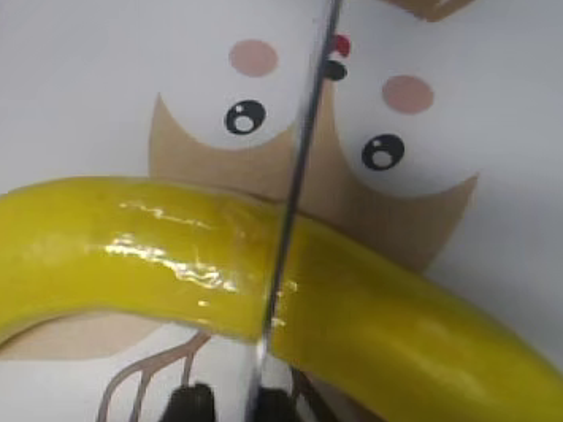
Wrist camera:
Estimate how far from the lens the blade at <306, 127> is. 21.4 centimetres
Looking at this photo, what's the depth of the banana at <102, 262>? 17.5 centimetres
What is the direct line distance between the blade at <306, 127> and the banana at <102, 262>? 7.1 centimetres
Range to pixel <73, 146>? 21.6 centimetres
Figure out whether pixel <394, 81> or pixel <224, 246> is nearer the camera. pixel <224, 246>
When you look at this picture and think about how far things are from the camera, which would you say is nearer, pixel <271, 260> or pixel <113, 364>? pixel <271, 260>
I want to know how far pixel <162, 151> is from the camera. 21.4 centimetres
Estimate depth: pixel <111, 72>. 21.8 centimetres
